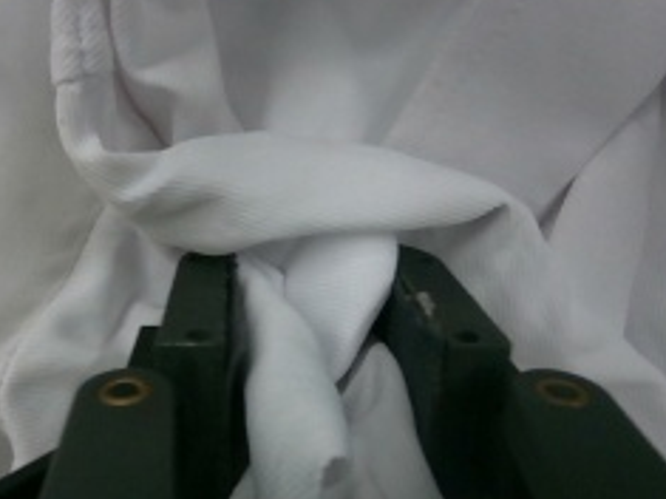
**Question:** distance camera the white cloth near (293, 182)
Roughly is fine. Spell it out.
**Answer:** Ninety-three millimetres

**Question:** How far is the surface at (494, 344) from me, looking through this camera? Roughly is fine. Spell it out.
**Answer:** Seventy-six millimetres

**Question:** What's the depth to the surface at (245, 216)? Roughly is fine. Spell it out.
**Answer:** Ninety-one millimetres

